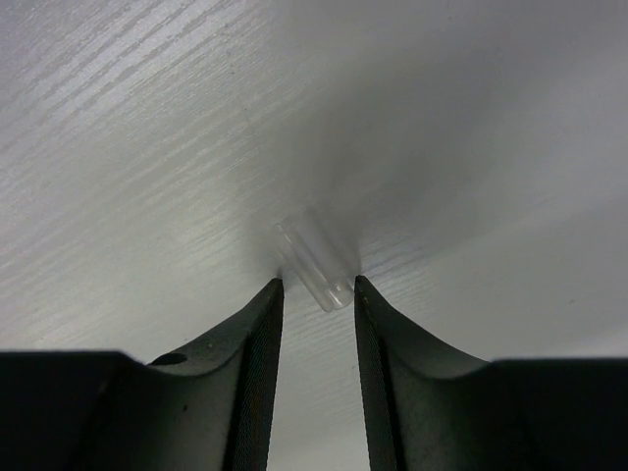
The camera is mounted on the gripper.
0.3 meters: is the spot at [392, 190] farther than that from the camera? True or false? False
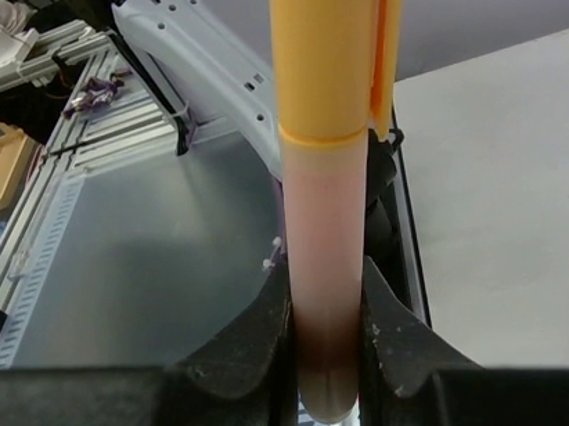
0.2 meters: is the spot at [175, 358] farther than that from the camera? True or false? True
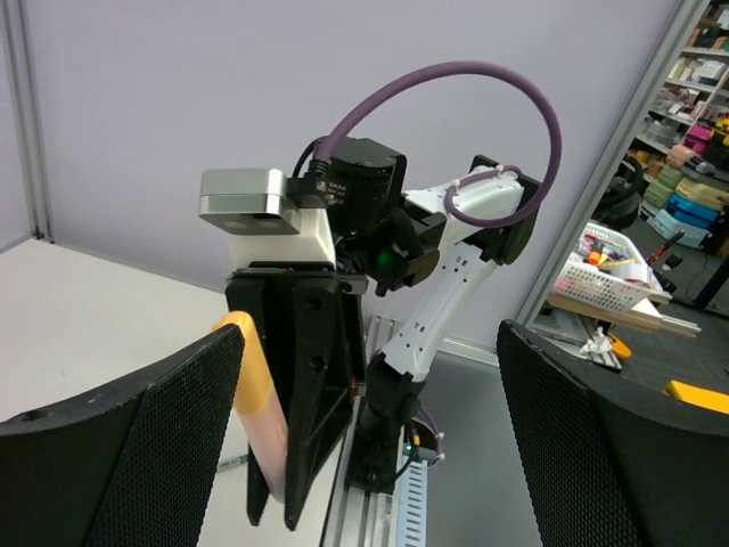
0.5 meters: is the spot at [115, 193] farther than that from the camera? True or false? True
